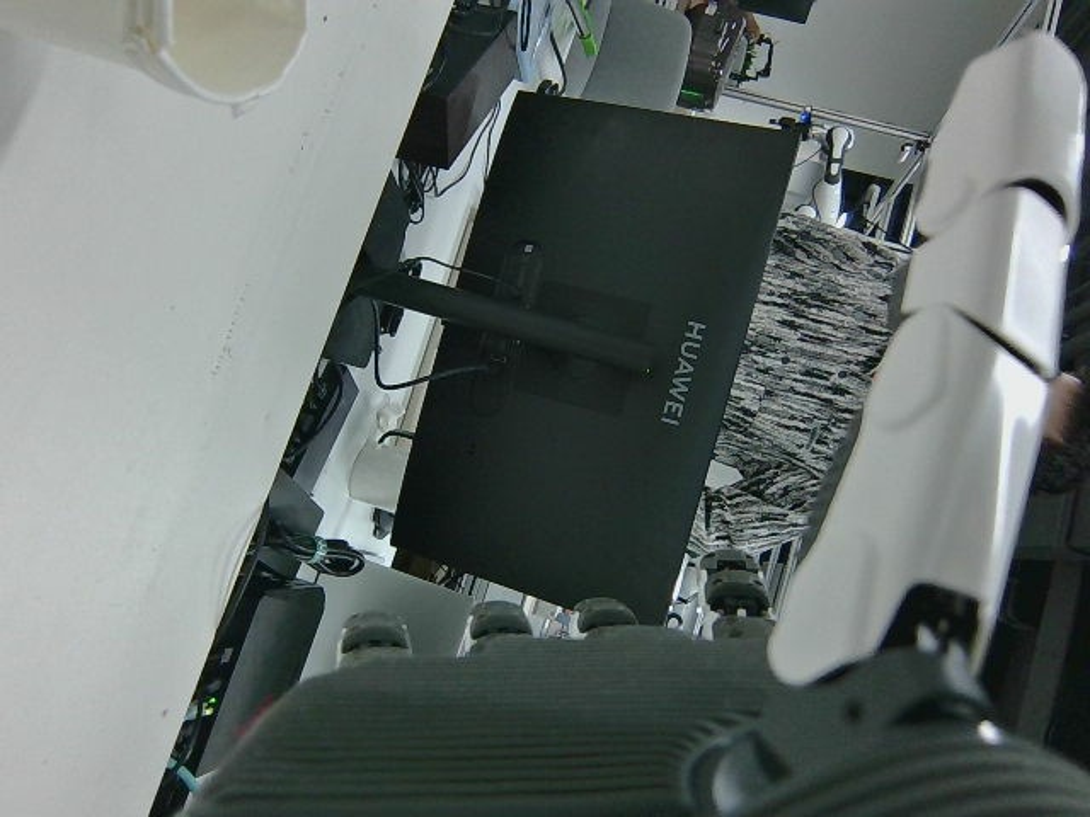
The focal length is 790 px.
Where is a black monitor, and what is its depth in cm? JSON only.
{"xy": [557, 463], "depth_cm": 82.4}
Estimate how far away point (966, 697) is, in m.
0.074
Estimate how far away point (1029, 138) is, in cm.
9.7
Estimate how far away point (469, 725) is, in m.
0.095
